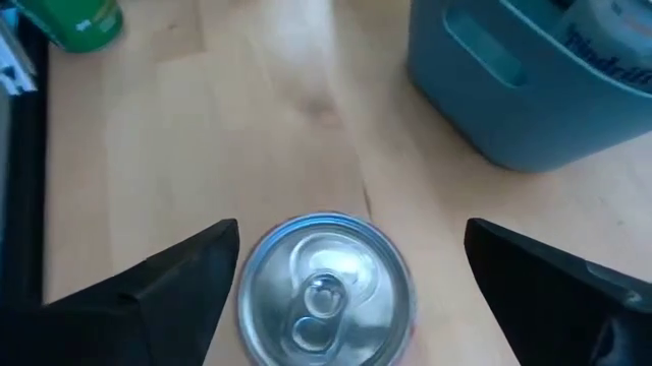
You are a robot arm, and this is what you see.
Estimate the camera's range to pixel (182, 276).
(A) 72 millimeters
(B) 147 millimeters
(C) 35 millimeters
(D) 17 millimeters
(A) 72 millimeters
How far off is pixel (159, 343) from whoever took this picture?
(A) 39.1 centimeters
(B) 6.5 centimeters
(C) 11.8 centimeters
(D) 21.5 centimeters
(B) 6.5 centimeters
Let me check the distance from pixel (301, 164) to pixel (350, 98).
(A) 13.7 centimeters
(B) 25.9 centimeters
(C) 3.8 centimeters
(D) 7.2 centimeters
(D) 7.2 centimeters
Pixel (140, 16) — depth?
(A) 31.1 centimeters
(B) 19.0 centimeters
(A) 31.1 centimeters
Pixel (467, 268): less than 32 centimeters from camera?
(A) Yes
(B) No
(A) Yes
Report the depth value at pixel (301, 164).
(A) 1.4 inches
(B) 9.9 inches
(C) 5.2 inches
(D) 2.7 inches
(B) 9.9 inches
